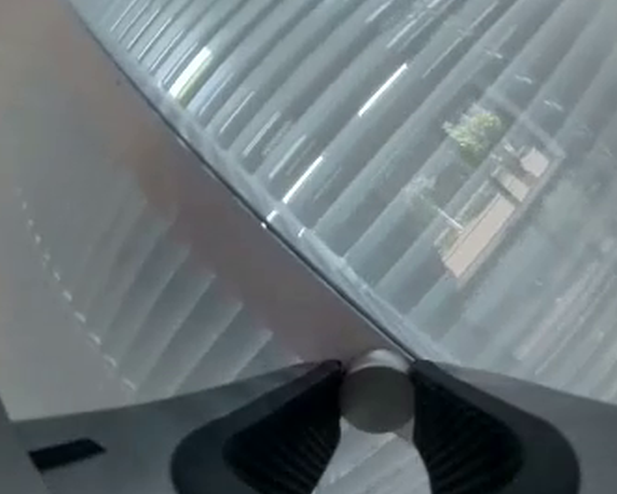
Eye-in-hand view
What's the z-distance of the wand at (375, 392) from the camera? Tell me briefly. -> About 4.3 in.
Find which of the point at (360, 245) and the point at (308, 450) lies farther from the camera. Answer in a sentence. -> My answer is the point at (360, 245).
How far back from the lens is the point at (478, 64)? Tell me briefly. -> Estimated at 4.5 in.
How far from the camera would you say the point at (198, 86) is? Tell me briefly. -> About 6.4 in.
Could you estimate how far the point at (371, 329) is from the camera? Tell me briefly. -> Roughly 4.6 in.
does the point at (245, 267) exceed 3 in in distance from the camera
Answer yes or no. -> yes
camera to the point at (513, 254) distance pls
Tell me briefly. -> Roughly 4.5 in from the viewpoint.
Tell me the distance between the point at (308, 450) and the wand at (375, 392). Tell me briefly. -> About 1.4 in, straight-line.
